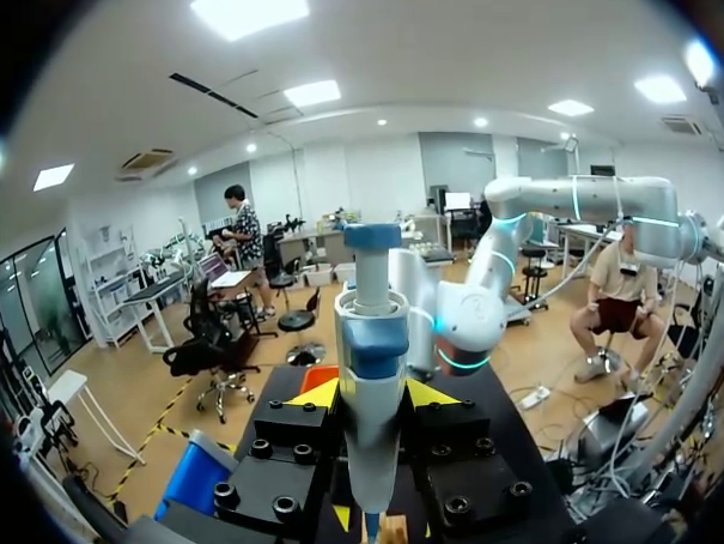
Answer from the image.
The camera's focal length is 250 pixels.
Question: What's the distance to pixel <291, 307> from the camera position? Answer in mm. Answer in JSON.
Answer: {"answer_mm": 3150}

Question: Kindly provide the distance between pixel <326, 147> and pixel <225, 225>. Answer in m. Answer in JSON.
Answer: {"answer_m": 2.960}

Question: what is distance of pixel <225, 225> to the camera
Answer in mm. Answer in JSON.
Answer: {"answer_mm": 5364}

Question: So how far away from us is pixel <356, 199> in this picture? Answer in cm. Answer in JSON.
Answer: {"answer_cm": 505.5}

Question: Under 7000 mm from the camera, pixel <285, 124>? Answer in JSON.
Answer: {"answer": true}

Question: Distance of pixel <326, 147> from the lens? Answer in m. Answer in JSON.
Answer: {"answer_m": 4.563}

